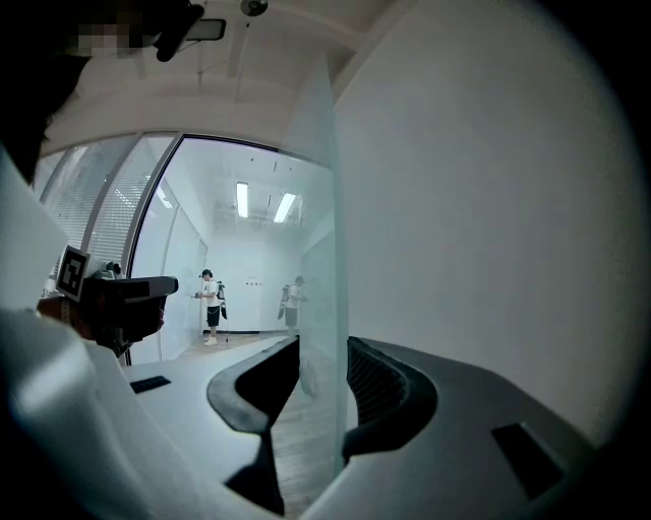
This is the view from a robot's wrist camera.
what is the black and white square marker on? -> the dark device on the left
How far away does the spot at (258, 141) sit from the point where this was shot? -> 1.07 m.
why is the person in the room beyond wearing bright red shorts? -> the shorts are dark, not red
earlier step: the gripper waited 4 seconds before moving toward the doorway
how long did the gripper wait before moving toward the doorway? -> 4 seconds
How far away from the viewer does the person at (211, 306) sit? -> 3.00 m.
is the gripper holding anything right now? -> it doesn't look like it's holding anything, the jaws are open with a glass edge visible between them.
